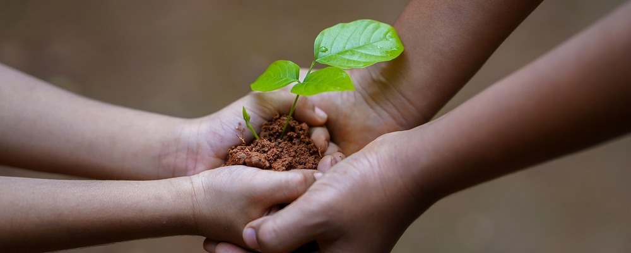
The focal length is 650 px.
Q1. The green leaf at [357, 44] — how wide is it in reality (cm)?
A1. 3.7 centimetres.

Q2. Whats the length of the seedling at [334, 55]
Answer in cm.
A2. 13.6 centimetres.

Q3. Calculate the distance from the seedling at [334, 55] to the green leaf at [357, 44]. Answer in cm.
A3. 2.1 centimetres.

Q4. What's your best estimate of how long the green leaf at [357, 44] is (cm)?
A4. 7.0 centimetres.

